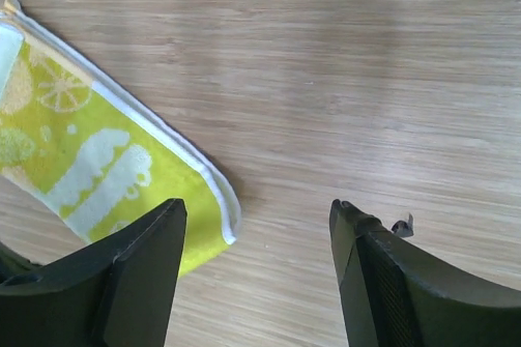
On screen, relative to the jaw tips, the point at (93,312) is lower.
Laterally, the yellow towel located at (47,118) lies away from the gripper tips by 6.2 in left.
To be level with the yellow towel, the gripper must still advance 5.1 in.
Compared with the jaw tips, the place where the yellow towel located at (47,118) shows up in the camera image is higher.
